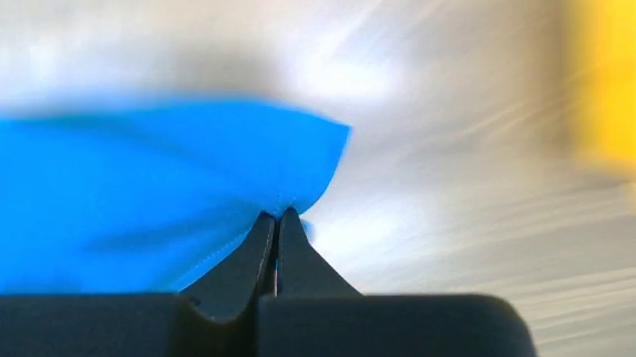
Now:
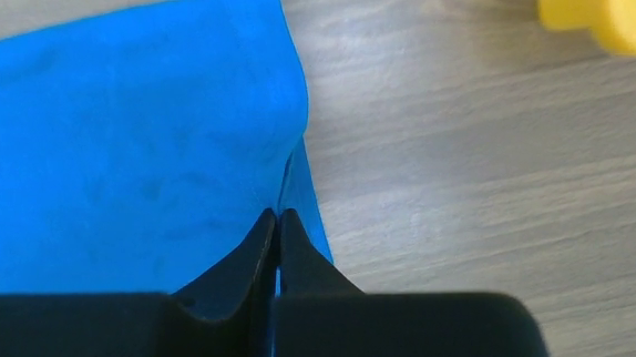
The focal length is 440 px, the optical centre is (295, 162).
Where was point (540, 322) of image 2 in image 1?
on the gripper
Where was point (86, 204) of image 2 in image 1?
hidden
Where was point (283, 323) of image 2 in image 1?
on the gripper
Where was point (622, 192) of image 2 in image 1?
[621, 297]
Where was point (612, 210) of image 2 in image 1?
[613, 312]
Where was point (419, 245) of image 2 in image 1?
hidden
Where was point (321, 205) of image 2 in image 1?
hidden
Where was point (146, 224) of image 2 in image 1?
hidden
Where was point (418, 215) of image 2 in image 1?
hidden
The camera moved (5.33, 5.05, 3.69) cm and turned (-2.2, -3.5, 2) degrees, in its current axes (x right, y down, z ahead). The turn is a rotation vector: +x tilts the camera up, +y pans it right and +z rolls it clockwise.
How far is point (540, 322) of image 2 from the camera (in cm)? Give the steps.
In image 1: it moves with the camera, so can't triangulate
Estimated depth ≈ 3.2 cm
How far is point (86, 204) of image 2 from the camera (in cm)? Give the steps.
In image 1: hidden, so can't triangulate
Estimated depth ≈ 20.0 cm
